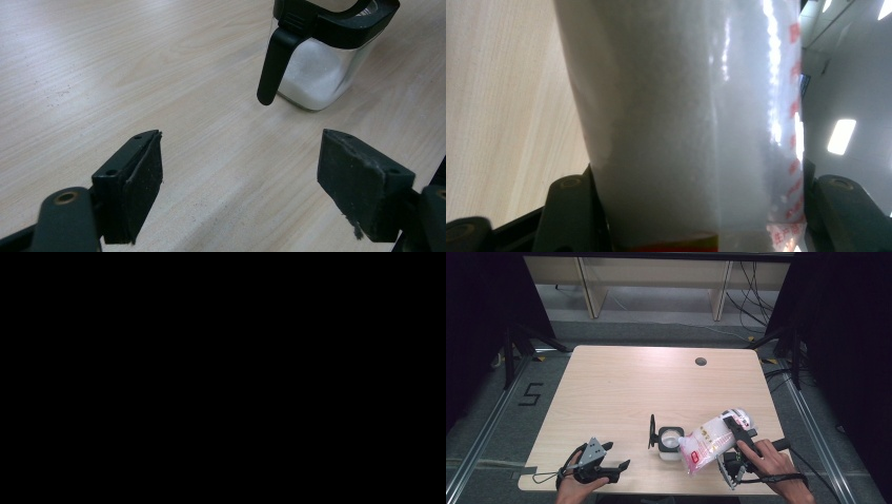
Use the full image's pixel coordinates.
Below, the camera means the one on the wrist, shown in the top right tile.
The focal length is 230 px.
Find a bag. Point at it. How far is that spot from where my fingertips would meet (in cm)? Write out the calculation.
Where the fingertips would meet: at (686, 139), depth ~ 11.2 cm
Bag: at (683, 115), depth ~ 5.8 cm
Ahead = object depth - fingertip depth = 5.8 - 11.2 = -5.4 cm
Right of the fingertips ~ -0.5 cm
Down from the fingertips ~ -0.9 cm
Distance = sqrt(ahead**2 + right**2 + down**2) = sqrt((-5.4)**2 + (-0.5)**2 + (-0.9)**2) = 5.5 cm
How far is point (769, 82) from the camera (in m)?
0.06
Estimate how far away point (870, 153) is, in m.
2.39
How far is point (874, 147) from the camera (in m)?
2.36
